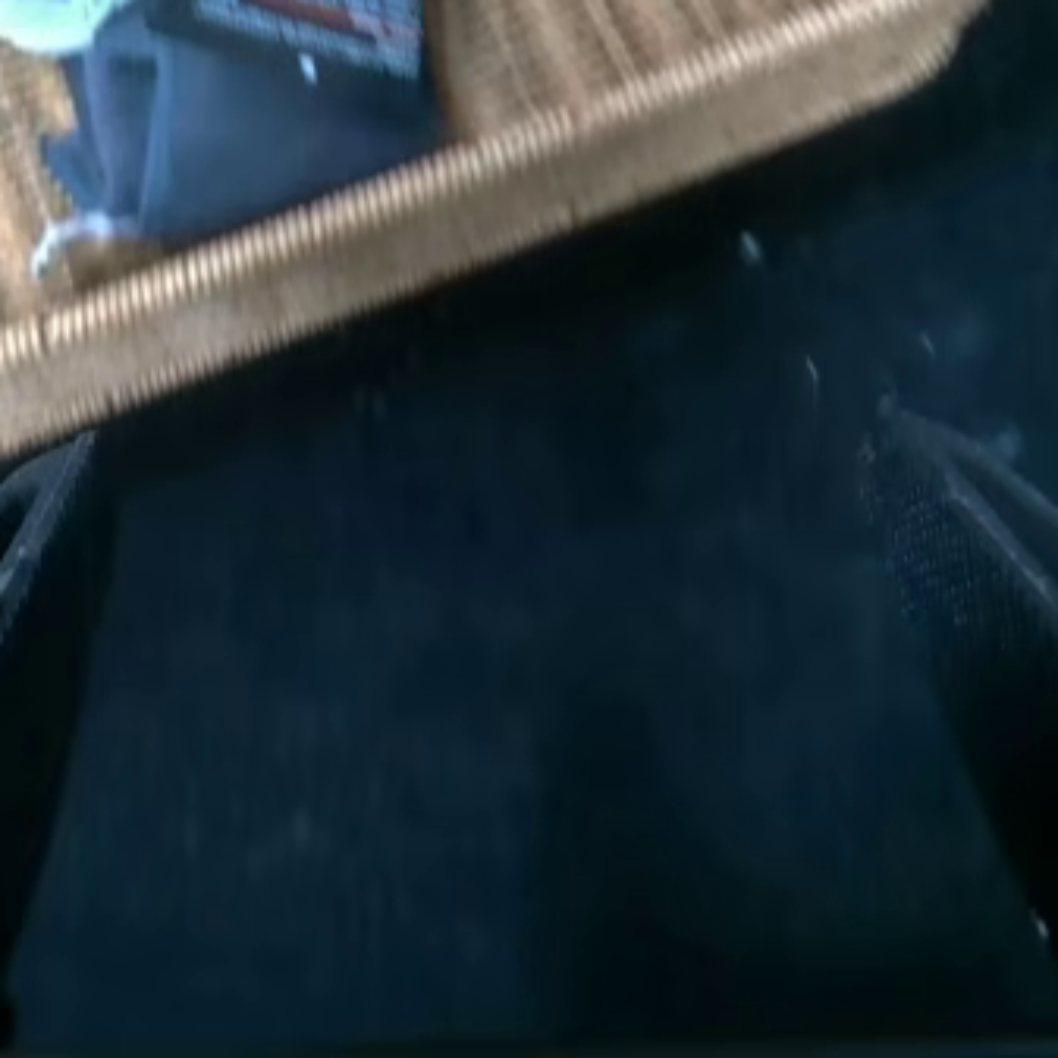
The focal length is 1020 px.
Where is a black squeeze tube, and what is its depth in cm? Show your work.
Pixel: (356, 54)
Edge pixels: (149, 21), (425, 21)
Size in pixels = 425 − 149 = 276 px
Physical size ≈ 7.6 cm
Depth = focal length × physical size ÷ size in pixels = 1020 × 7.6 ÷ 276 = 28.1 cm
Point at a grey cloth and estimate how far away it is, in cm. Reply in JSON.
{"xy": [211, 142], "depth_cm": 26.2}
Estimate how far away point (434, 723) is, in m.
0.282
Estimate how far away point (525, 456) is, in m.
0.290
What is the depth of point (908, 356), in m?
0.288
